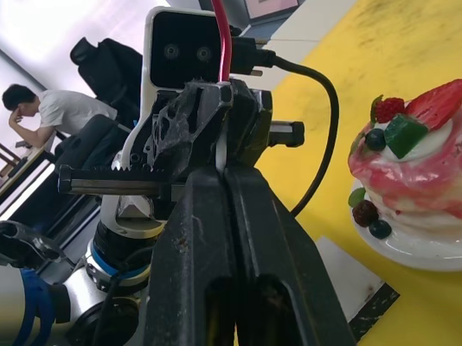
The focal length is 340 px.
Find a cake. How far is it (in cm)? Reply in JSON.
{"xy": [408, 159], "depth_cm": 19.8}
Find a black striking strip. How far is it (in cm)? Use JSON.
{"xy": [383, 298], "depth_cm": 22.0}
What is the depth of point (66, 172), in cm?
12.9
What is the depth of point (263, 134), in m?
0.10
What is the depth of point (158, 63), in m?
0.19
